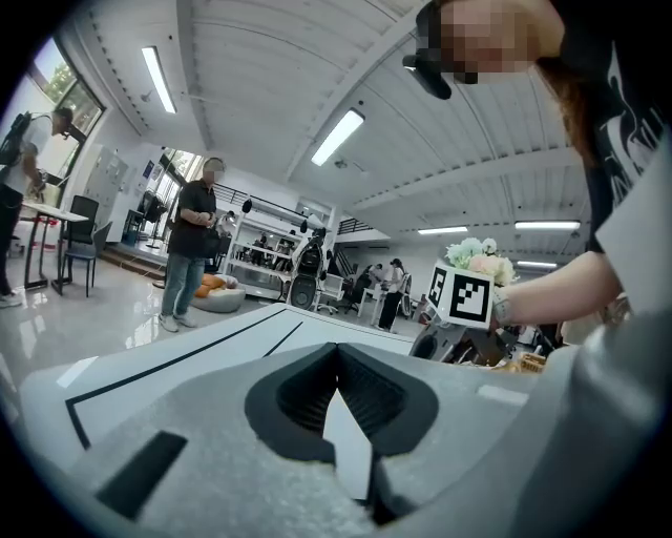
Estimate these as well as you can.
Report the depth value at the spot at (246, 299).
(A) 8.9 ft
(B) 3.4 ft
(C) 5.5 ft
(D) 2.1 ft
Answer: A
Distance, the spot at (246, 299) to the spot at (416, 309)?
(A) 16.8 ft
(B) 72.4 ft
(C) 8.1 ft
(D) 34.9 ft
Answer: A
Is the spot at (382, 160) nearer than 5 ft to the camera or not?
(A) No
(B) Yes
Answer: A
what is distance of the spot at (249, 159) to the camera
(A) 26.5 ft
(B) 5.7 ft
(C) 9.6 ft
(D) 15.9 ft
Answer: C
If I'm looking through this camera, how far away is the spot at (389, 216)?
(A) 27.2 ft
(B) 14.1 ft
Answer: B
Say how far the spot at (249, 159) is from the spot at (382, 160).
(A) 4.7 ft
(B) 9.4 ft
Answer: B
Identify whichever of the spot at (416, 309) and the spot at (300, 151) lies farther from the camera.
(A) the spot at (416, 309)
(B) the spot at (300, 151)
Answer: A
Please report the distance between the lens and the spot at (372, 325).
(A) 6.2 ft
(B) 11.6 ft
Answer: B
